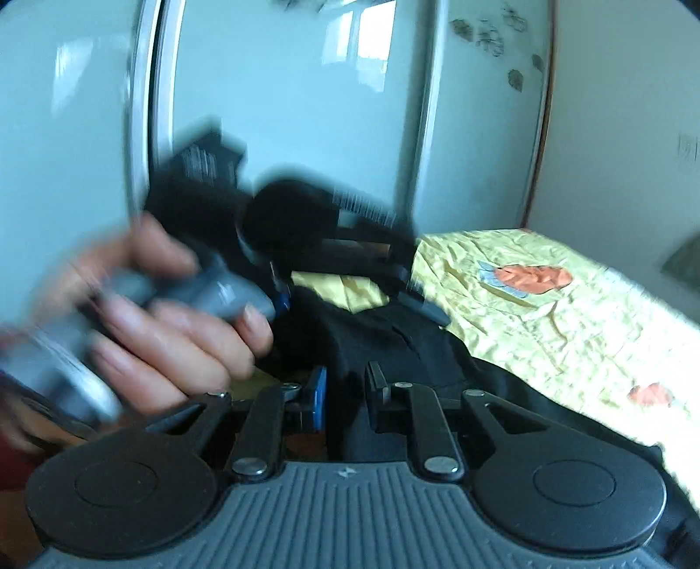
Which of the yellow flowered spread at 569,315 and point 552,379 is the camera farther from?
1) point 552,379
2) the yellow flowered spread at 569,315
2
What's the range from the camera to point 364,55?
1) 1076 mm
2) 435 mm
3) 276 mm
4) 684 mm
4
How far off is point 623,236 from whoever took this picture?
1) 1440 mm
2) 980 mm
2
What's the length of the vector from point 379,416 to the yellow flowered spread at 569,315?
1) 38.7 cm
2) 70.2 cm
1
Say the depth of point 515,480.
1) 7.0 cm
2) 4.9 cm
2
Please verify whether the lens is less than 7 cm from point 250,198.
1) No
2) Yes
1
